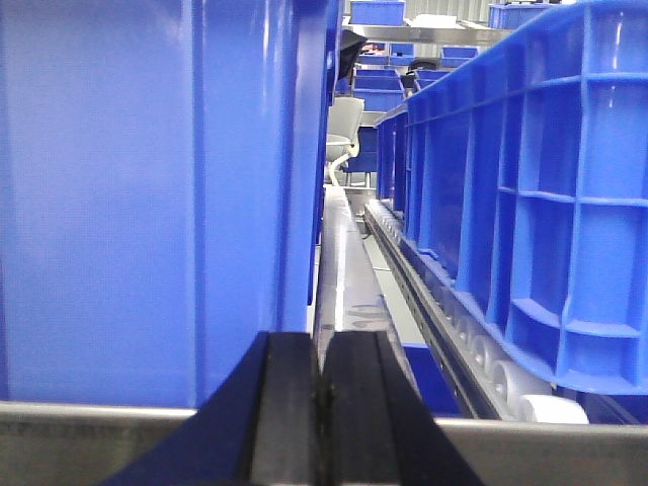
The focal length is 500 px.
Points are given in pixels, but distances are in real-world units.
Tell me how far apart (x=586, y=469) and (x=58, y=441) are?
0.209 meters

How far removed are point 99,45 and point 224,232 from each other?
0.082 metres

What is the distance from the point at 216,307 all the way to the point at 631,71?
19.3cm

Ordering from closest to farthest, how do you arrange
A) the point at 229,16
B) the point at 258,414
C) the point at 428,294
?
the point at 258,414
the point at 229,16
the point at 428,294

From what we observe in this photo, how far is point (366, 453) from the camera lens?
0.071m

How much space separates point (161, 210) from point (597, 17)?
0.188 m

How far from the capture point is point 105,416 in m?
0.200

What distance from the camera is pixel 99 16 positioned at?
17.9 cm

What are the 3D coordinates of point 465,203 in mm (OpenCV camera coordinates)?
(105, -12, 343)

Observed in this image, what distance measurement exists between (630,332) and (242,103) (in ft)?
0.628

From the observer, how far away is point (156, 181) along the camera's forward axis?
19.3 centimetres

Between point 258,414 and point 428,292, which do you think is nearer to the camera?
point 258,414

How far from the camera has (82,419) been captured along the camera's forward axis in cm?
20.0

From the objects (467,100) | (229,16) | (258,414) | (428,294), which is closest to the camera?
(258,414)

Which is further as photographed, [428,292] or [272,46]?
[428,292]

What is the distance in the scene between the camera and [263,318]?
8.25 inches

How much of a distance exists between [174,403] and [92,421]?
33 millimetres

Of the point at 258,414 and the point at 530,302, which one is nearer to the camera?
the point at 258,414

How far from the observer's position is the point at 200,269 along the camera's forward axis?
20.1cm

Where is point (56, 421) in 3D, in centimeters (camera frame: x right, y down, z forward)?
(-10.1, 8.0, 19.9)

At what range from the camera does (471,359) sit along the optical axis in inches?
12.54

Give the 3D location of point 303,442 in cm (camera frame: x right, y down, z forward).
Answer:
(-0.1, 3.3, 7.5)

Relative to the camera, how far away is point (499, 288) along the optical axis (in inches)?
10.88
